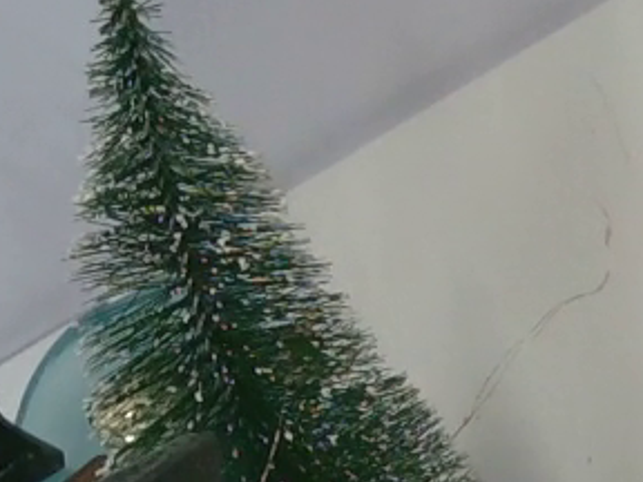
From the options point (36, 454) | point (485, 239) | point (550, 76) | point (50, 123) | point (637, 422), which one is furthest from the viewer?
point (50, 123)

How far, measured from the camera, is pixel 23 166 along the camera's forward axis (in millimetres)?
874

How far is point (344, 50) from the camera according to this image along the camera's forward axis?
0.790 metres

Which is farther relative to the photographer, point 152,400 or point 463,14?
point 463,14

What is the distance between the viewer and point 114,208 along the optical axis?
8.97 inches

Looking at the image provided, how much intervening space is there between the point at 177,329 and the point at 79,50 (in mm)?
610

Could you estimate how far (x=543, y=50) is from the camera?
750mm

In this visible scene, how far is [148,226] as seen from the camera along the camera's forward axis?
227mm

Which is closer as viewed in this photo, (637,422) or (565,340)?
(637,422)

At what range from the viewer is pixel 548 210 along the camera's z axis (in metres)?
0.639

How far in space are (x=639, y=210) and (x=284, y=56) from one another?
1.154ft

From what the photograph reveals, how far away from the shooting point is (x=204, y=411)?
232 millimetres

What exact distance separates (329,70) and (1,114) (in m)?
0.288

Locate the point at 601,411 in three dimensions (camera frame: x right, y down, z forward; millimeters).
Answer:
(171, 104, 512)

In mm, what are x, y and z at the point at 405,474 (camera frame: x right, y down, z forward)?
(24, 67, 245)

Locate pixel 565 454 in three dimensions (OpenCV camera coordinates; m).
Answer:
(0.149, 0.130, 0.512)

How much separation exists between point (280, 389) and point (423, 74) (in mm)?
615

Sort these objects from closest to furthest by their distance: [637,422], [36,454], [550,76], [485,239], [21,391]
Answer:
[637,422], [36,454], [485,239], [550,76], [21,391]

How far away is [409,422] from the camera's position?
0.250 m

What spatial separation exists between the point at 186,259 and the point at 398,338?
44.8 cm

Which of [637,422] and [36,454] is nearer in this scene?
[637,422]

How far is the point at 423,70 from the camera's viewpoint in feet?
2.635

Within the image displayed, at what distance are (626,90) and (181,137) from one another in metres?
0.518
